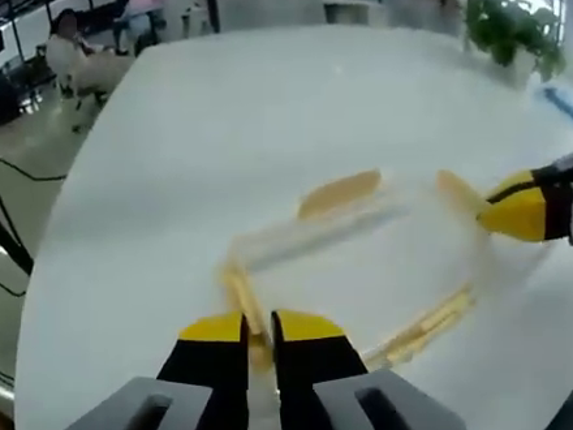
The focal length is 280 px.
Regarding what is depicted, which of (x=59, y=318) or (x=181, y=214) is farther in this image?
(x=181, y=214)

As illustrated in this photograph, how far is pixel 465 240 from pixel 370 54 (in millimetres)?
651

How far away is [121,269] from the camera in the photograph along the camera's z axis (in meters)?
0.210

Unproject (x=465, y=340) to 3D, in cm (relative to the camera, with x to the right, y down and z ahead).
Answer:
(13.6, 9.7, 16.0)

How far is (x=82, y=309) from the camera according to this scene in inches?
7.02

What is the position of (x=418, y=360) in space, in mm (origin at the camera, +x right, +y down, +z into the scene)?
(92, 101, 156)

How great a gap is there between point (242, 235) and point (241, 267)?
35mm

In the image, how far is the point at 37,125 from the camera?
2208 mm

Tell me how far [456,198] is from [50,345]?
16.22 inches

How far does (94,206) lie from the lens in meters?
0.264

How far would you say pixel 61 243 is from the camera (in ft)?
0.741

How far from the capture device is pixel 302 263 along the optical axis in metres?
0.216

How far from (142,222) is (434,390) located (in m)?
0.290

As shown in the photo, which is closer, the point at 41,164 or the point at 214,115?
the point at 214,115

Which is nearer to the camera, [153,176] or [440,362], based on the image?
[440,362]

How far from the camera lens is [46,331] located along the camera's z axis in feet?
0.515

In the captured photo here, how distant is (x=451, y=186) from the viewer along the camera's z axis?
26.5 centimetres

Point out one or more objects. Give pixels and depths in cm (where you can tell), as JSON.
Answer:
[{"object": "clear plastic container", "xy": [354, 253]}, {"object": "potted plant", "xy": [511, 25]}, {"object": "white table", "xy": [263, 116], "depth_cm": 39.2}, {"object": "latch", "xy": [456, 188], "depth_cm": 26.1}]
